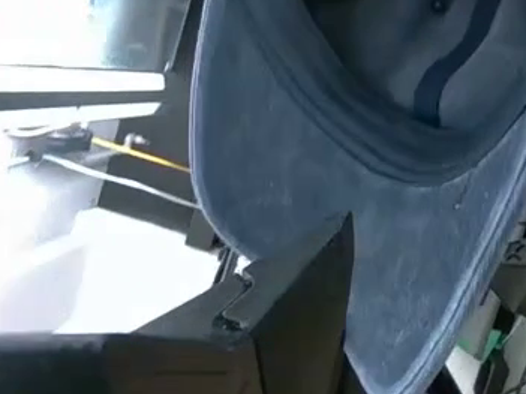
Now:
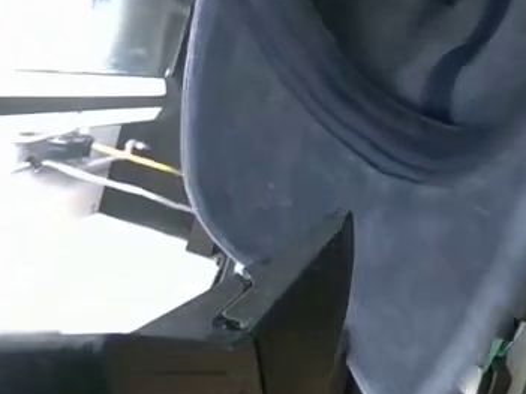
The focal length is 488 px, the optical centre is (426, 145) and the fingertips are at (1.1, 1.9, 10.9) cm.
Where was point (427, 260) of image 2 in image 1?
[415, 254]
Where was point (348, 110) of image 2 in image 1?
[343, 114]
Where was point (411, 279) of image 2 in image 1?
[400, 271]
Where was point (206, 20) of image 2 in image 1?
[212, 30]
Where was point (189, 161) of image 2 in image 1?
[196, 162]
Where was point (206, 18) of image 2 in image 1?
[212, 29]
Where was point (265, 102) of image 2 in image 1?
[267, 107]
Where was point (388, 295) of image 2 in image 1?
[380, 286]
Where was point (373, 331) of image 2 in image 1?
[367, 319]
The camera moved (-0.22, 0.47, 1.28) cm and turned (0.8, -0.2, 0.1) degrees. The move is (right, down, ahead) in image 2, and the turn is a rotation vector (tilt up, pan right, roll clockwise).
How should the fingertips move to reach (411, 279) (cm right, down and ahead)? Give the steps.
Same point in image 1: (400, 271)
Lens distortion: small
With the camera's turn undone = (400, 271) rotated by (-0.8, 0.2, -0.1) degrees = (402, 278)
Parallax in x = 402 - 411 = -9 px, too small to triangulate
Estimated depth ~ 15.5 cm
Right of the camera = (x - centre x) * depth / focal length = (411 - 426) * 15.5 / 488 = -0.5 cm
Down from the camera = (y - centre y) * depth / focal length = (279 - 145) * 15.5 / 488 = 4.3 cm
From the fingertips = (right, down, depth) - fingertips = (-0.5, 4.3, 15.5) - (1.1, 1.9, 10.9) = (-1.6, 2.4, 4.6) cm
Between the fingers? no
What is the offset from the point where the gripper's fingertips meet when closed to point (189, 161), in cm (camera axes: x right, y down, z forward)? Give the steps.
Same point in image 1: (196, 162)
Lens distortion: small
With the camera's turn undone = (196, 162) rotated by (-0.8, 0.2, -0.1) degrees = (198, 169)
Parallax in x = 198 - 189 = 9 px, too small to triangulate
Estimated depth ~ 21.2 cm
Right of the camera = (x - centre x) * depth / focal length = (189 - 426) * 21.2 / 488 = -10.3 cm
Down from the camera = (y - centre y) * depth / focal length = (161 - 145) * 21.2 / 488 = 0.7 cm
From the fingertips = (right, down, depth) - fingertips = (-10.3, 0.7, 21.2) - (1.1, 1.9, 10.9) = (-11.4, -1.2, 10.3) cm
Between the fingers? no
